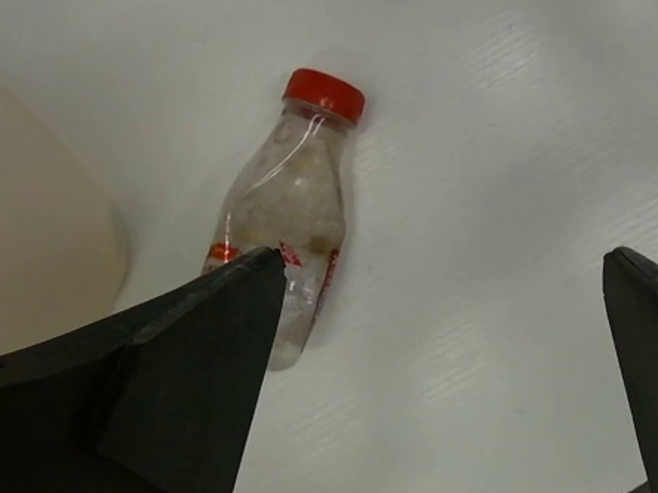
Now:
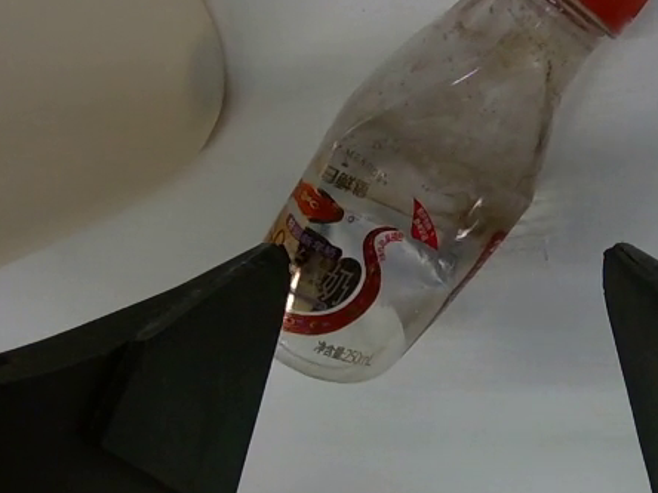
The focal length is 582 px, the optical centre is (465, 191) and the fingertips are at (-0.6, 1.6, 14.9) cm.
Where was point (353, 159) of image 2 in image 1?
[240, 223]
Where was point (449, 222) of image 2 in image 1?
[304, 251]
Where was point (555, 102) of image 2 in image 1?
[337, 166]
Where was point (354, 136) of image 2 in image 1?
[238, 208]
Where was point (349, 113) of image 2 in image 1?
[230, 198]
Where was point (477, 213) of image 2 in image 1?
[318, 241]
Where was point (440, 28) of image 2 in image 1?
[266, 145]
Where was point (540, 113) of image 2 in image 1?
[333, 174]
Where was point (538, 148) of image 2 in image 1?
[339, 195]
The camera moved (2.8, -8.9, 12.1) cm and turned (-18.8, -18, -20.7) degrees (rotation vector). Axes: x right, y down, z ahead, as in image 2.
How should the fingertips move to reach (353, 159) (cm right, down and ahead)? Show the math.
Match in image 1: (240, 223)
Lens distortion: small
Without the rotation = (240, 223) rotated by (18.8, 18, 20.7) degrees = (462, -15)
Disparity in y = -15 - 159 = -174 px
Pixels from centre = -15 - 191 = -206 px
Depth = (focal length · move down - pixels from centre · move ahead) / disparity = (582 · (-8.9) - (-206) · 12.1) / (-174) = (-5179.8 - (-2492.6)) / (-174) = -2687.2 / (-174) = 15.4 cm
Right of the camera = (x - centre x) · depth / focal length = (353 - 465) · 15.4 / 582 = -3.0 cm
Down from the camera = (y - centre y) · depth / focal length = (159 - 191) · 15.4 / 582 = -0.8 cm
From the fingertips = (right, down, depth) - fingertips = (-3.0, -0.8, 15.4) - (-0.6, 1.6, 14.9) = (-2.4, -2.4, 0.5) cm
Would the fingertips close on that exact spot? no
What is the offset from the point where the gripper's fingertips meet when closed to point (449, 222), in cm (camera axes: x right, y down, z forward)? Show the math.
Match in image 1: (304, 251)
Lens distortion: small
Without the rotation = (304, 251) rotated by (18.8, 18, 20.7) degrees = (511, 33)
Disparity in y = 33 - 222 = -189 px
Pixels from centre = 33 - 191 = -158 px
Depth = (focal length · move down - pixels from centre · move ahead) / disparity = (582 · (-8.9) - (-158) · 12.1) / (-189) = (-5179.8 - (-1911.8)) / (-189) = -3268 / (-189) = 17.3 cm
Right of the camera = (x - centre x) · depth / focal length = (449 - 465) · 17.3 / 582 = -0.5 cm
Down from the camera = (y - centre y) · depth / focal length = (222 - 191) · 17.3 / 582 = 0.9 cm
From the fingertips = (right, down, depth) - fingertips = (-0.5, 0.9, 17.3) - (-0.6, 1.6, 14.9) = (0.1, -0.7, 2.4) cm
Would the fingertips close on that exact spot? no
